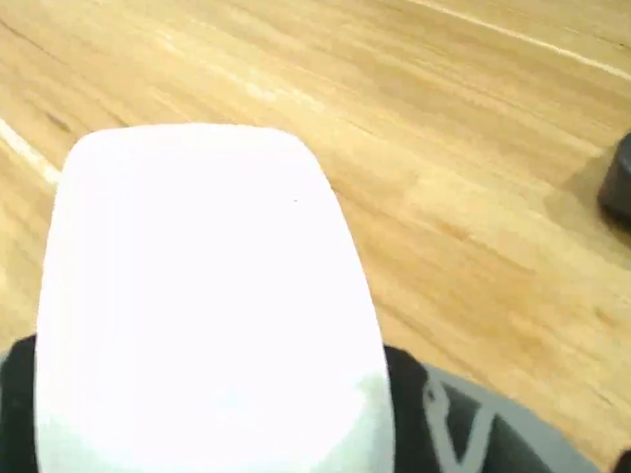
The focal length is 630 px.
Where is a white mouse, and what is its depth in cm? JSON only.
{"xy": [212, 375], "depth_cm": 10.3}
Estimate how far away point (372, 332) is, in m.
0.111
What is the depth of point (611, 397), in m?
0.114
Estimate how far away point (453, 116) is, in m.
0.202
